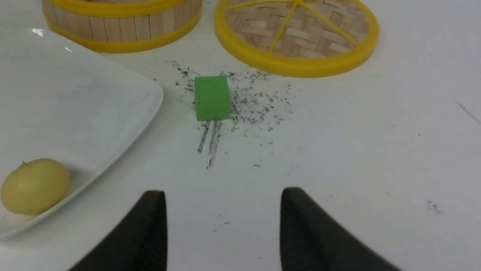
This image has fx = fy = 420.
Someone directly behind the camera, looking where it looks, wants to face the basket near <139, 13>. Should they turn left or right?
Left
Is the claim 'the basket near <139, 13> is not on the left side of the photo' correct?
No
